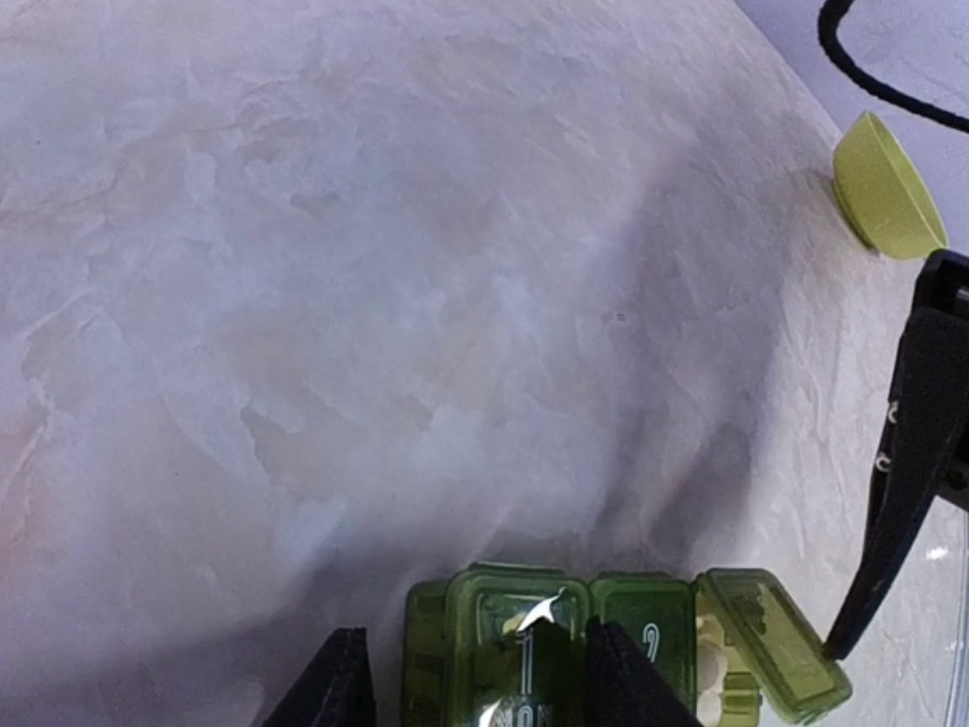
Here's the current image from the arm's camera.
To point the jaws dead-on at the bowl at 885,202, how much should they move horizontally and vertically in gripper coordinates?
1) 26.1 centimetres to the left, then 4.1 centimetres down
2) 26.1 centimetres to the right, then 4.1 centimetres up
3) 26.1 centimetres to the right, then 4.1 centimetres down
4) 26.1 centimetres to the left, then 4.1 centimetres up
2) 26.1 centimetres to the right, then 4.1 centimetres up
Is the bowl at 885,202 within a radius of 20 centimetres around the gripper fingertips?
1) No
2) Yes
1) No
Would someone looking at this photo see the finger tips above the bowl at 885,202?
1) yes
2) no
2) no
